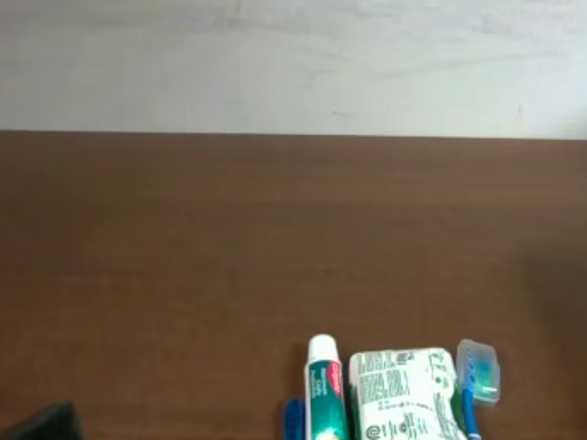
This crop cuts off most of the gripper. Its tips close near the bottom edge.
**How should I move — left/right, up/down — so the gripper aims at the toothpaste tube located at (325, 439)? Tell me briefly.**
1.5 cm left and 13.3 cm down should do it.

**For alignment with the toothbrush located at (480, 369), is a left correction of the hand required? Return a boolean.**
False

**What's the approach-axis offset to the toothpaste tube located at (325, 439) from the fingertips? Tell me briefly.**
12.4 cm along the approach axis.

**How far in the gripper's pointing direction does the toothbrush located at (480, 369) lie beyond the fingertips? Tell me briefly.**
The toothbrush located at (480, 369): 17.7 cm.

